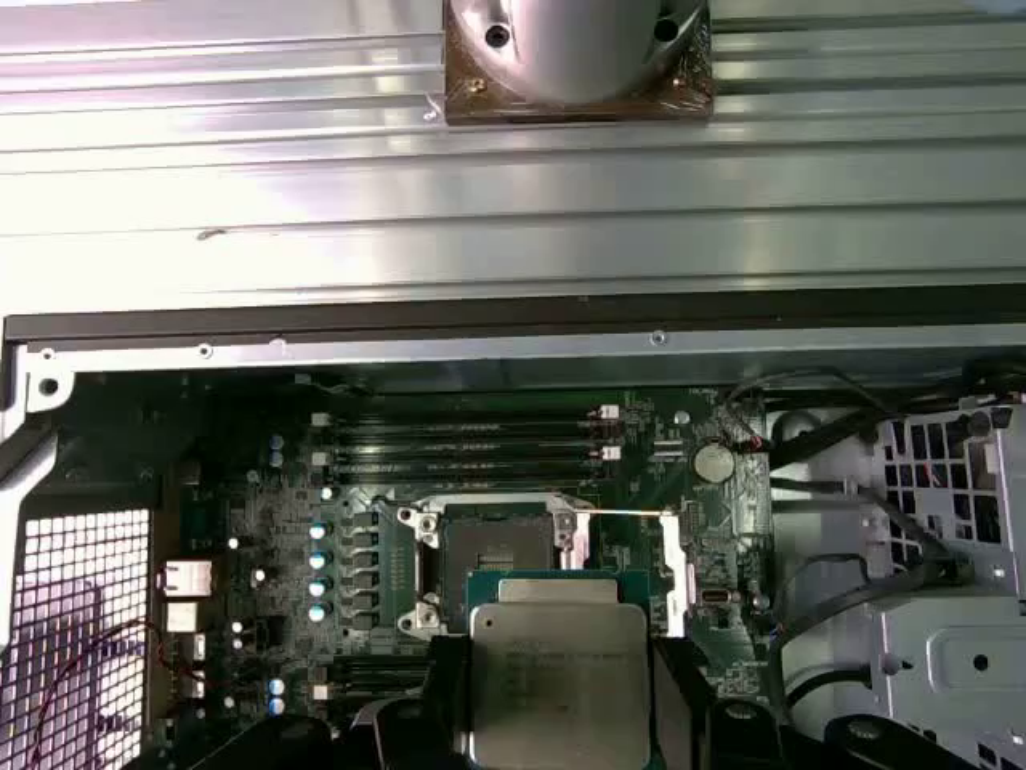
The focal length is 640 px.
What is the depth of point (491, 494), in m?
0.331
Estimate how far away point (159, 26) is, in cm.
39.4
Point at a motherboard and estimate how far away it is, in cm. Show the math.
Pixel: (350, 514)
Endpoints: (211, 567), (769, 528)
Size in pixels = sqrt((769 - 211)^2 + (567 - 528)^2) = 559 px
Actual size ≈ 28.4 cm
Distance from the camera = focal length * actual size / size in pixels = 640 * 28.4 / 559 = 32.5 cm
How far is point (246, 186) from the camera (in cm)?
38.2
